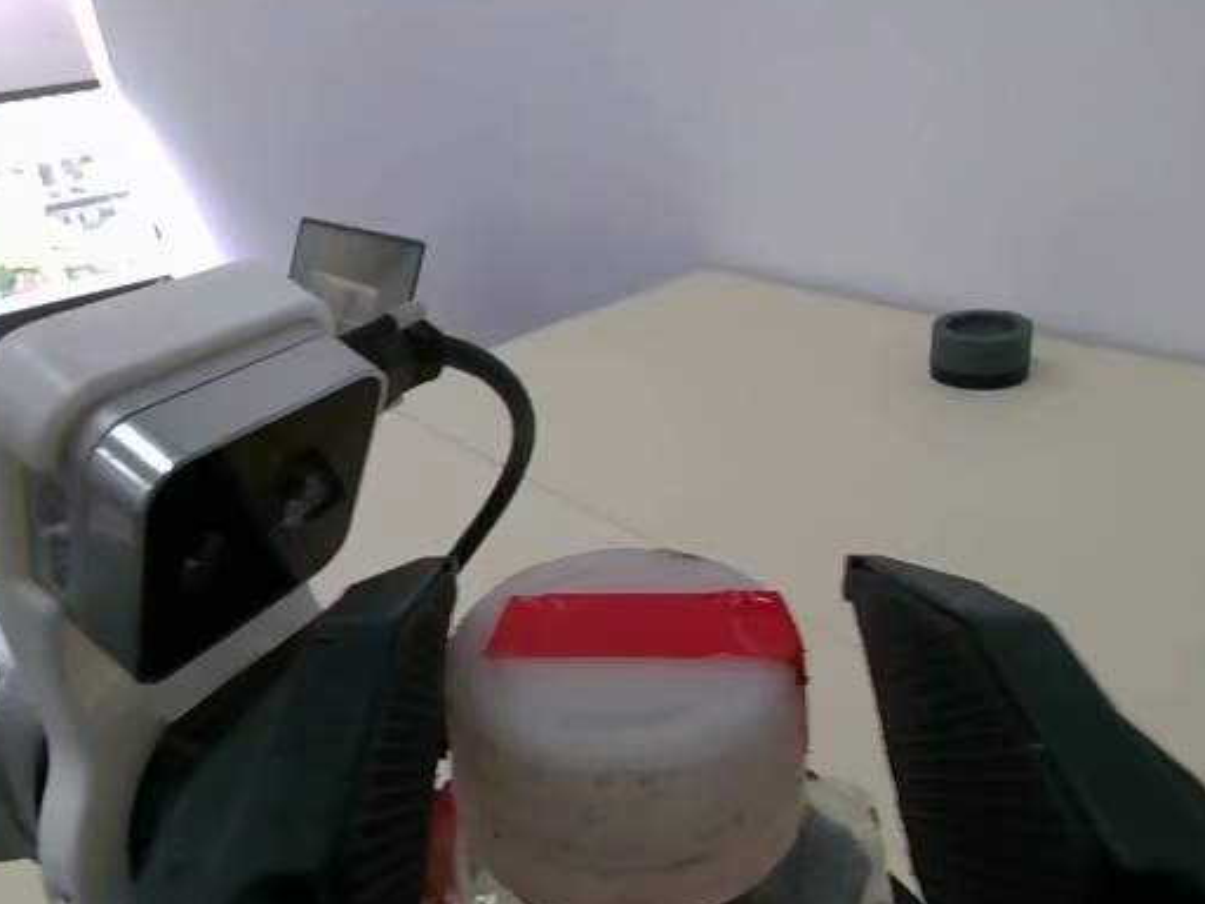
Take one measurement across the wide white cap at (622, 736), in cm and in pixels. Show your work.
Physical span ≈ 3.7 cm
Opposite edges: (453, 749), (803, 724)
Span in the image = sqrt((803 - 453)^2 + (749 - 724)^2) = 351 px
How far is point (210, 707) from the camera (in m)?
0.152
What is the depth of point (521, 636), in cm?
10.2
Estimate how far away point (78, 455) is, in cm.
10.9
